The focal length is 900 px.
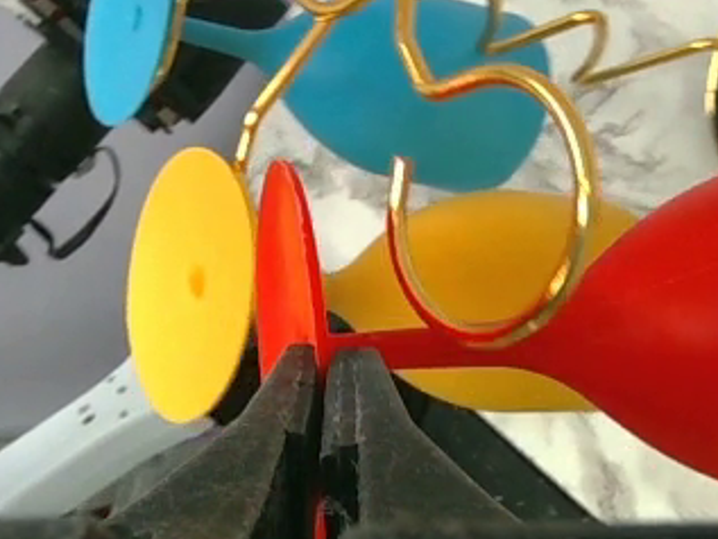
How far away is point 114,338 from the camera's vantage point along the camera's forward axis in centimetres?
92.1

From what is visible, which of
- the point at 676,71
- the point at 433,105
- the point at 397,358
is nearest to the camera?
the point at 397,358

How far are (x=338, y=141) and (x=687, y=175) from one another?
0.218 metres

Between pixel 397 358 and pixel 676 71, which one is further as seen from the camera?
pixel 676 71

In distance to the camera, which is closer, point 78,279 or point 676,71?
point 676,71

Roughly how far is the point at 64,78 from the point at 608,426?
1.135 feet

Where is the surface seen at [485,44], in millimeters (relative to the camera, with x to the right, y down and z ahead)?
(48, -86, 337)

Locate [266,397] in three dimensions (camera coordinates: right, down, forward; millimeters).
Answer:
(-12, 17, 117)

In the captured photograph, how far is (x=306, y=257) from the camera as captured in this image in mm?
156

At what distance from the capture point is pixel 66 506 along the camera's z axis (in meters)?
0.613

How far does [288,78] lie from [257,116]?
0.049ft

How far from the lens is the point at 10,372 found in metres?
0.874

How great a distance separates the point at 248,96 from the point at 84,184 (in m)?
0.177

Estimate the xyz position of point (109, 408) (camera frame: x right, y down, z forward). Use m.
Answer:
(-0.168, 0.093, 0.603)

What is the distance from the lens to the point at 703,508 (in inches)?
17.73

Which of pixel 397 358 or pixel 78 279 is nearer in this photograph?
pixel 397 358

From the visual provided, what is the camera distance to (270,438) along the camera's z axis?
0.101 m

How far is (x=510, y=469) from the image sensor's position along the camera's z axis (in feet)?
1.831

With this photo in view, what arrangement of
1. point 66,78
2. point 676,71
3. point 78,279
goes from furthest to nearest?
point 78,279, point 676,71, point 66,78

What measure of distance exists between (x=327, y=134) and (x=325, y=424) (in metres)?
0.245

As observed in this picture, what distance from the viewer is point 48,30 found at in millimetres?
437

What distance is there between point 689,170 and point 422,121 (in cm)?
19.7

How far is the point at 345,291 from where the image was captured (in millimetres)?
264
